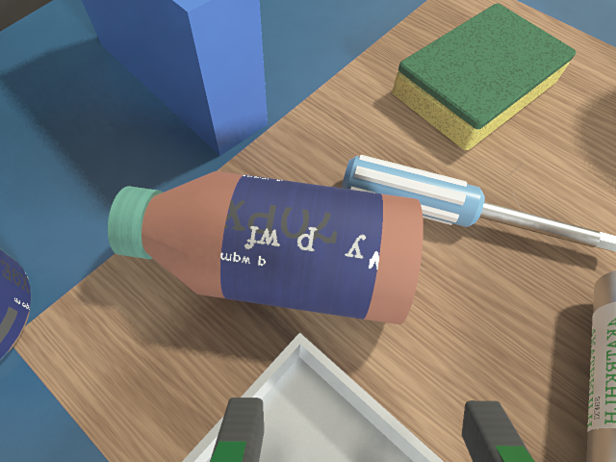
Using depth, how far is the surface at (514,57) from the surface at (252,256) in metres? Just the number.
0.202
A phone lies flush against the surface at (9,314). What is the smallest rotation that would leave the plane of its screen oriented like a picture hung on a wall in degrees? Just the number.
0
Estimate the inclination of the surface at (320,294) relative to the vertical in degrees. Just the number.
24
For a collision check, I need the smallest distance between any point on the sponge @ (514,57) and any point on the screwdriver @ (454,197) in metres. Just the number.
0.033
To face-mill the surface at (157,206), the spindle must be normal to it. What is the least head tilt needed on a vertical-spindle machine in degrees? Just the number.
30
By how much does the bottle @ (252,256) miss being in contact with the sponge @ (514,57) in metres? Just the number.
0.071
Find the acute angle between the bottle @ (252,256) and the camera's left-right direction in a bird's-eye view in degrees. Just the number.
8
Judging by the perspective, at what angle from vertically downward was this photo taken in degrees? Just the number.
29
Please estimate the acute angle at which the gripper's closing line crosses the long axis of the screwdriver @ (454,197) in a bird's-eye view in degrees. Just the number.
16
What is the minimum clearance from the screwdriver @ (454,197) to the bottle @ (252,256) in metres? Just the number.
0.012
